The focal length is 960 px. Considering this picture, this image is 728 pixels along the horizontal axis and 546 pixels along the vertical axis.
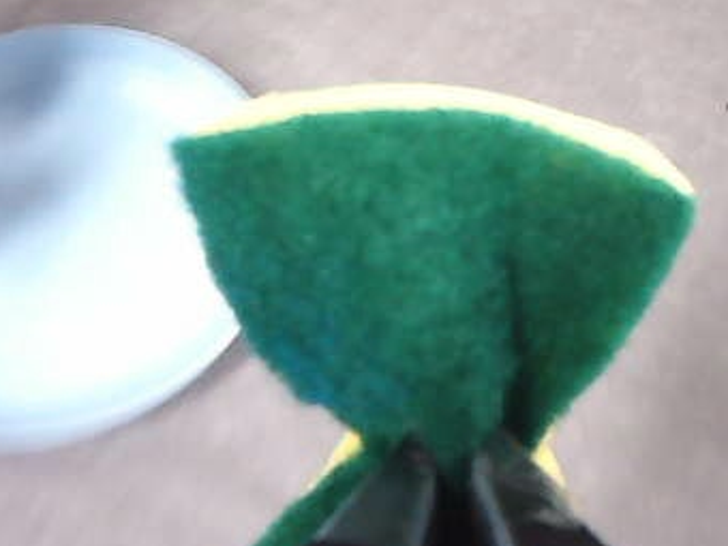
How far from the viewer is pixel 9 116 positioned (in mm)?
476

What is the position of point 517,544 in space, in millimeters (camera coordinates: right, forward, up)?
(15, 94, -27)

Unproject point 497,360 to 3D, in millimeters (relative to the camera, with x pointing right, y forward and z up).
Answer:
(18, 126, -12)

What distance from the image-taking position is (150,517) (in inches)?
15.71

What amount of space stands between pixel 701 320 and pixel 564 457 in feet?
0.308

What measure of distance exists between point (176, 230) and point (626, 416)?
0.219m

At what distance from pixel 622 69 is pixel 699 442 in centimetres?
20.1

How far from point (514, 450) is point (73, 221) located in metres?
0.366

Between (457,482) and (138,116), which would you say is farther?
(138,116)

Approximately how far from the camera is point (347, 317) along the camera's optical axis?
128 millimetres

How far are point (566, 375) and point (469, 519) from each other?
2.8 cm

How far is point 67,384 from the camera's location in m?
0.419

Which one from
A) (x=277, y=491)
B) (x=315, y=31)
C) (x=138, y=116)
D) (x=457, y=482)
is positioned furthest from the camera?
(x=315, y=31)

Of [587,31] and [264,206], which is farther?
[587,31]

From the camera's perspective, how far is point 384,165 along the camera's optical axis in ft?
0.410

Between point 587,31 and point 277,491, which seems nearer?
point 277,491

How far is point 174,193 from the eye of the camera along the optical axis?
1.501ft

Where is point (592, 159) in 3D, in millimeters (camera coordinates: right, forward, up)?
(30, 126, 15)

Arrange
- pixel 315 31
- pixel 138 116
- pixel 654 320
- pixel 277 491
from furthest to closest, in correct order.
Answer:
pixel 315 31, pixel 138 116, pixel 654 320, pixel 277 491

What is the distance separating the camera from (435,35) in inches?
19.85

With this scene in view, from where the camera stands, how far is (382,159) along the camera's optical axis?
0.125m

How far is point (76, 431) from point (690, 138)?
0.319 metres

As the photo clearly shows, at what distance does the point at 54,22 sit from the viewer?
1.659 feet
